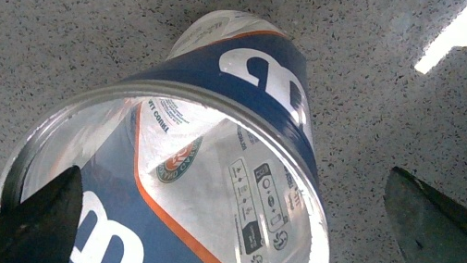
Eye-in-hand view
1. How far must the jaws travel forward to reach the level of the can located at x=202, y=224, in inches? A rough figure will do.
1 in
2. Which one, up or down in the camera frame, makes the tool point straight at the can located at x=202, y=224?
[A] up
[B] down
B
